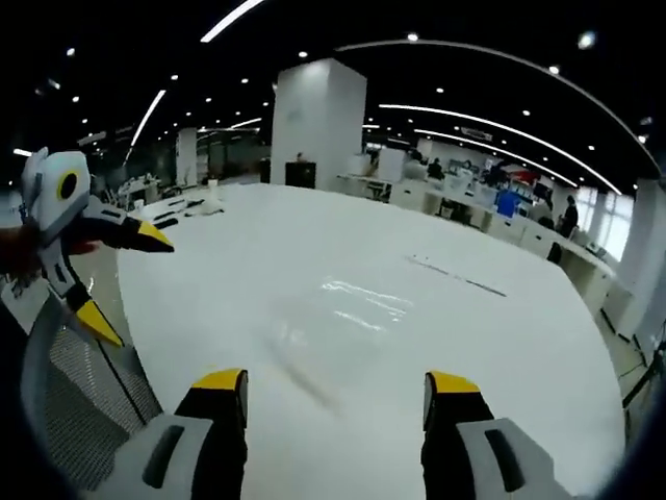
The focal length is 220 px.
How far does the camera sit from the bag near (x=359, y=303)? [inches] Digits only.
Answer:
14.8
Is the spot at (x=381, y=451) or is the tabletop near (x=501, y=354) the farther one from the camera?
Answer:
tabletop near (x=501, y=354)
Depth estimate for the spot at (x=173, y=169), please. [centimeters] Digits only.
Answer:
401.7
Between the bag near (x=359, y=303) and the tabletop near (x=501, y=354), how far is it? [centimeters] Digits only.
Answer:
27.1
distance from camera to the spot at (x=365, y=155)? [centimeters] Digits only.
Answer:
240.4
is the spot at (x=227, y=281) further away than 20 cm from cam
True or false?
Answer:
true
